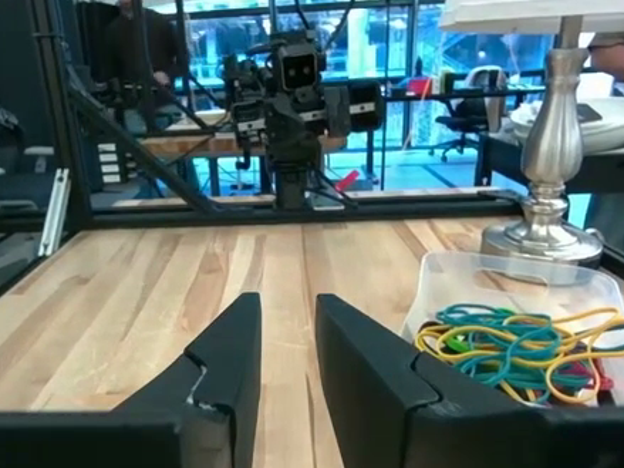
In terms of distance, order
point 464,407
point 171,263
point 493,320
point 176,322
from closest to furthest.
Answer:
point 464,407 < point 493,320 < point 176,322 < point 171,263

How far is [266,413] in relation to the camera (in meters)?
0.344

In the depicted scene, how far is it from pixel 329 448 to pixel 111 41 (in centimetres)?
266.4

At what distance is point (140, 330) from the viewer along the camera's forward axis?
449 mm

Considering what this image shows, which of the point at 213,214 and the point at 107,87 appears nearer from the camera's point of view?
the point at 213,214

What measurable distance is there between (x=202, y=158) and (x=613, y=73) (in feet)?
4.498

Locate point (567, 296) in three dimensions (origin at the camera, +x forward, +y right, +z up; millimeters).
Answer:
(522, 267, -66)

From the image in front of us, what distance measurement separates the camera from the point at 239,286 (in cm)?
54.6

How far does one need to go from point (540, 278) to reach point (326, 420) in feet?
1.103

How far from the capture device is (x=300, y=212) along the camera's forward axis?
0.763 m

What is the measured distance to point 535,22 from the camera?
47.8 cm

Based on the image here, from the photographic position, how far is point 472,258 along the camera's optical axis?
61.3 centimetres

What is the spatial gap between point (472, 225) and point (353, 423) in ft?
2.315

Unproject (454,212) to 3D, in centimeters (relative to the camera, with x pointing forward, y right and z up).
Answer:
(78.5, 22.7, 3.4)

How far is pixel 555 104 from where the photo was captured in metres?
0.537

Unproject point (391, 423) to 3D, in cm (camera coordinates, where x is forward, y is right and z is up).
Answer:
(7.0, 1.1, -2.8)

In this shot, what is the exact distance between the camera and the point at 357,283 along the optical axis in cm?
55.5

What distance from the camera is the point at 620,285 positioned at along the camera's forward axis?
548 millimetres

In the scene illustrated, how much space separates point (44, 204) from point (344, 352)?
2.716ft

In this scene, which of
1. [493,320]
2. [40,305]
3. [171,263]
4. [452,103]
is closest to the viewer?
[493,320]

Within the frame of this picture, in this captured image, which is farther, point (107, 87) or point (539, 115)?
point (107, 87)

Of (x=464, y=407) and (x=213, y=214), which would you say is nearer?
(x=464, y=407)

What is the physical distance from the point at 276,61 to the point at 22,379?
0.440 m
